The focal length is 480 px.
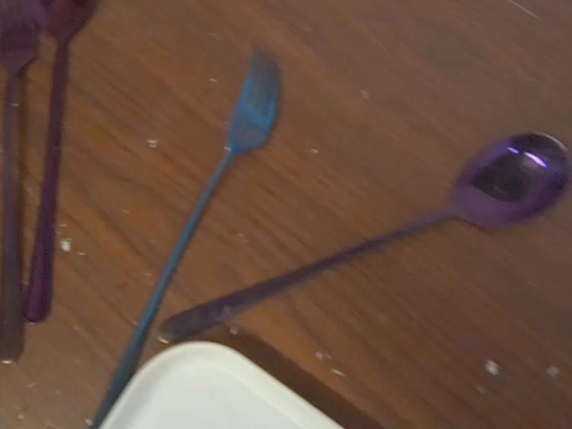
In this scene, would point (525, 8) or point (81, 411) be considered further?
point (525, 8)

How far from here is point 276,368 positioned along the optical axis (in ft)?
0.759

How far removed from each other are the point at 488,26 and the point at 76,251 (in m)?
0.261

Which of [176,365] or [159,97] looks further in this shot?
[159,97]

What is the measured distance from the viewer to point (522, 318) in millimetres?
231

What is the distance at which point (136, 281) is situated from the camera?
0.247 meters

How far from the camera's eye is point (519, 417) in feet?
0.718

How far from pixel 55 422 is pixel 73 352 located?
0.031 meters

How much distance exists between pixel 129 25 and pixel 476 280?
0.244 meters

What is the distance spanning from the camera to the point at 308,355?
0.761 feet

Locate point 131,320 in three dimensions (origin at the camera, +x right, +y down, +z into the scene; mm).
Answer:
(-79, 50, 241)

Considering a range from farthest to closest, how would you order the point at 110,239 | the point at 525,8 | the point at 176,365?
1. the point at 525,8
2. the point at 110,239
3. the point at 176,365

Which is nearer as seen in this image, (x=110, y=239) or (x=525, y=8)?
(x=110, y=239)

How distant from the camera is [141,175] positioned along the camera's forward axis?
264 mm

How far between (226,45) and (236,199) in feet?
0.308

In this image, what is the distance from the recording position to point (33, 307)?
243mm

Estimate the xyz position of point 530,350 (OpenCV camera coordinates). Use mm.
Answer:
(111, 58, 227)

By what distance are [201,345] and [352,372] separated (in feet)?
0.234

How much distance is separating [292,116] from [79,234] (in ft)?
0.432

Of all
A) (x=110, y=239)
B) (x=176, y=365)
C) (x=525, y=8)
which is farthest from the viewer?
(x=525, y=8)

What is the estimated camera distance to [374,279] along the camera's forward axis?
24.1cm

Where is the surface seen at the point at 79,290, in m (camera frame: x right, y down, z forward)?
(-0.108, 0.037, 0.247)

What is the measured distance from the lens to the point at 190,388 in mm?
226
